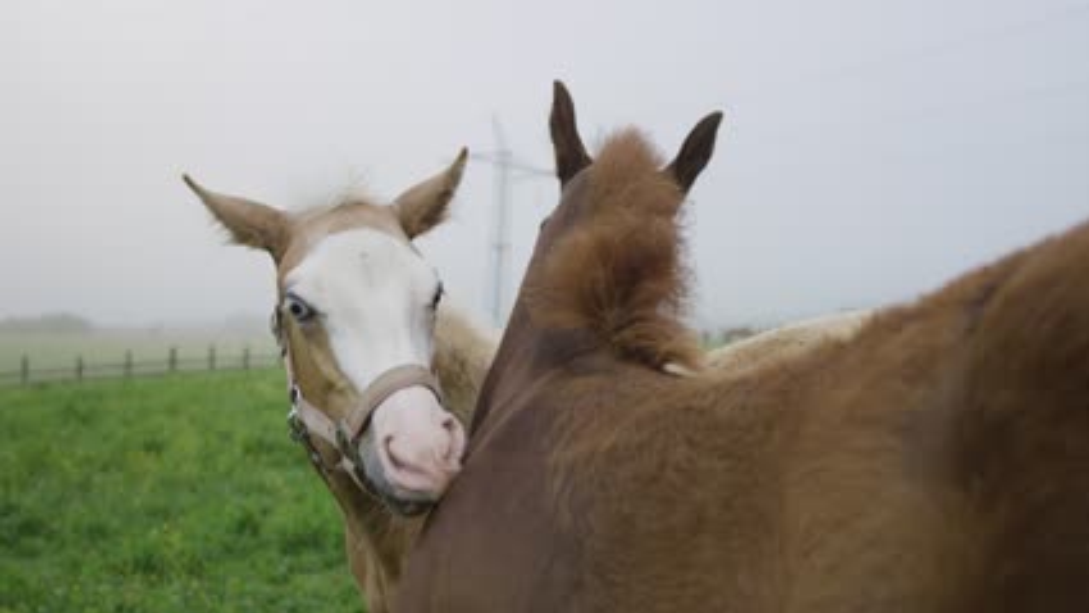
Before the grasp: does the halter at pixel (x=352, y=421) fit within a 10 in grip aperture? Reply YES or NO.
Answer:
YES
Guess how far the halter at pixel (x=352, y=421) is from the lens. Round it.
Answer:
65 in from the camera.
